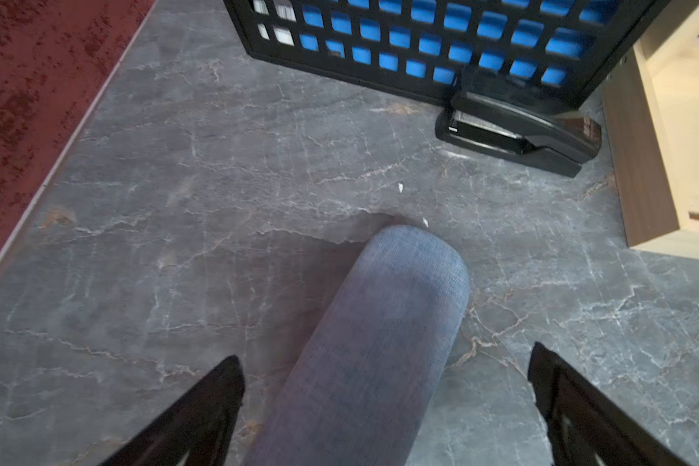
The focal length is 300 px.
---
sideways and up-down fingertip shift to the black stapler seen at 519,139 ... 90mm to the right; 30mm up.
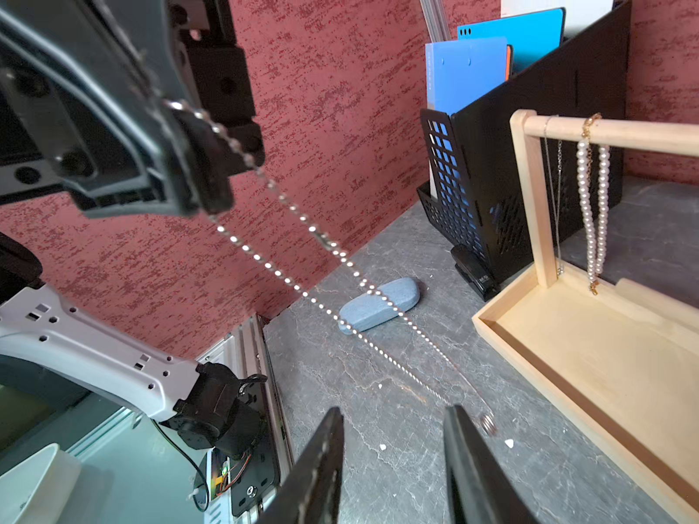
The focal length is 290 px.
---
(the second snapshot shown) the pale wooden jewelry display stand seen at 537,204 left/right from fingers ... 172mm to the right.
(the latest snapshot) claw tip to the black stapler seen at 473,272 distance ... 403mm.
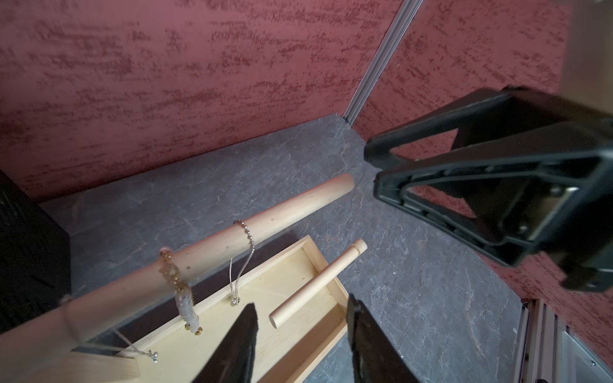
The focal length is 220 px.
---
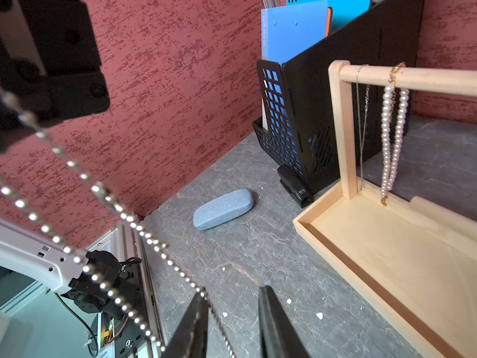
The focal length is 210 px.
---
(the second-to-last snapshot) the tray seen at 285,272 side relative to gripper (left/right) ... Left.
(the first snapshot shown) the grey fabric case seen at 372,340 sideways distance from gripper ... 8mm to the left.
